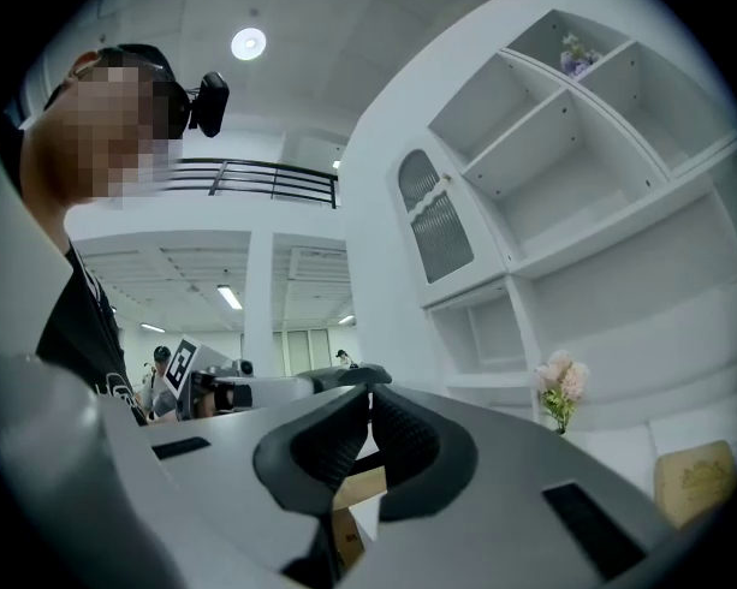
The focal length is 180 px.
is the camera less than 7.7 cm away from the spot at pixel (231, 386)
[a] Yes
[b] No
[b] No
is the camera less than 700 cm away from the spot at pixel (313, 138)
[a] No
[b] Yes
[b] Yes
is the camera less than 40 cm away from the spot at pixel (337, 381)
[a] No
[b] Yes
[a] No
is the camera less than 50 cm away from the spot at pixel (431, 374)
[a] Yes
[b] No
[b] No
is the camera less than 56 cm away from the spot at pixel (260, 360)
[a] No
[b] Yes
[a] No
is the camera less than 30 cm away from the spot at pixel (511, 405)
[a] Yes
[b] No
[b] No
